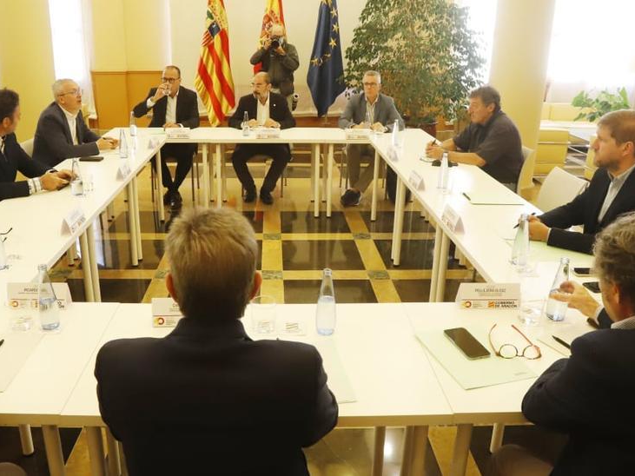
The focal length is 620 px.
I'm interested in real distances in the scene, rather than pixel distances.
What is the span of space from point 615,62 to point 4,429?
29.2 ft

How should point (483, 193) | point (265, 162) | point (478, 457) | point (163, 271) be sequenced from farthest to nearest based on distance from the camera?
point (265, 162) → point (163, 271) → point (483, 193) → point (478, 457)

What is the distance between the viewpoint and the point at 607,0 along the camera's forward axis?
8.69 m

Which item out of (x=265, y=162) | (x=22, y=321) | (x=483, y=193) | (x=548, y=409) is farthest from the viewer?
(x=265, y=162)

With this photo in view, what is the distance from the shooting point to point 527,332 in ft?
6.67

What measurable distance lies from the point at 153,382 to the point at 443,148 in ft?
12.7

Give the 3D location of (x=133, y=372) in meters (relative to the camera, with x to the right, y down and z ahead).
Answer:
(-0.34, 0.25, 1.11)

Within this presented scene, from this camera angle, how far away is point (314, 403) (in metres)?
1.16

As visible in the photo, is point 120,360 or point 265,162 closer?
point 120,360

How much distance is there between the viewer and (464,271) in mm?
4482

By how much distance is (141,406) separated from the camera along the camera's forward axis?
110 centimetres

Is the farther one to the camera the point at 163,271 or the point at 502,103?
the point at 502,103

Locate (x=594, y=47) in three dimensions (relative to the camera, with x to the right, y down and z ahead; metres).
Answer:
(3.76, -2.61, 8.84)

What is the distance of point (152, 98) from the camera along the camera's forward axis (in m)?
5.67

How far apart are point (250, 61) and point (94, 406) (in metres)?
6.68

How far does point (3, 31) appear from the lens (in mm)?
5330

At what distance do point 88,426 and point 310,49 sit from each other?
7.47 metres

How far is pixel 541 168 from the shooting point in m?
7.24

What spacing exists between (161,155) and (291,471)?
4.73 m

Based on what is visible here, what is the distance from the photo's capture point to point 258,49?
8009mm

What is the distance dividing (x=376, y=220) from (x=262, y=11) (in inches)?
161

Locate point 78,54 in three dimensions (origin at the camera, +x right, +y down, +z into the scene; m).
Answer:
(-3.51, -2.70, 8.80)
